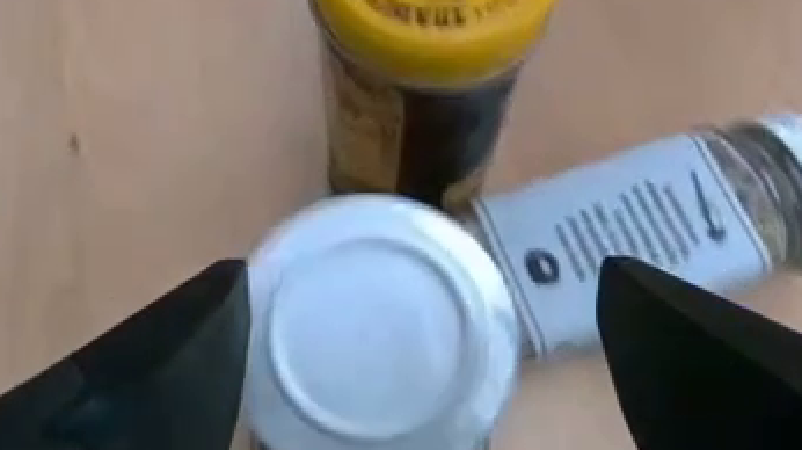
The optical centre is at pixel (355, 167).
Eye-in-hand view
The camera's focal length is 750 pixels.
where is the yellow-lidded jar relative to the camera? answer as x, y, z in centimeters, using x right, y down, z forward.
(1.5, -2.8, 13.8)

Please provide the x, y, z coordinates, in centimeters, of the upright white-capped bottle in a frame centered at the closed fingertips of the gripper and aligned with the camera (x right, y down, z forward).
(-0.7, 0.9, 0.7)

